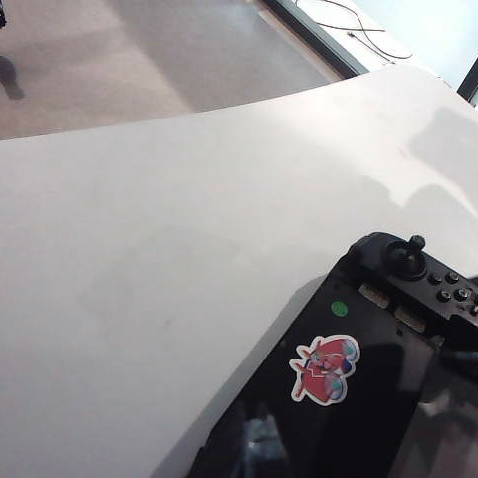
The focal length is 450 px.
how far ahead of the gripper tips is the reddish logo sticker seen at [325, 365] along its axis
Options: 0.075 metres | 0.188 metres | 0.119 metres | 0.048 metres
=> 0.119 metres
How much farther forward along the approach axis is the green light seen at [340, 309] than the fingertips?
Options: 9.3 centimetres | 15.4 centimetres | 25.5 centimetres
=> 15.4 centimetres
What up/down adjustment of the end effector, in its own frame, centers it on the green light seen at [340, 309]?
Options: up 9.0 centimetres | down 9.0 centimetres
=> down 9.0 centimetres
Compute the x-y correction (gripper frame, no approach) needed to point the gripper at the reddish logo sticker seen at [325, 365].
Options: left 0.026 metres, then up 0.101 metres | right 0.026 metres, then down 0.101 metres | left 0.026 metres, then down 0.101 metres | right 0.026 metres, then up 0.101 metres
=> right 0.026 metres, then down 0.101 metres
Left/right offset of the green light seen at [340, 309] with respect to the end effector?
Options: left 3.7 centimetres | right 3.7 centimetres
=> right 3.7 centimetres
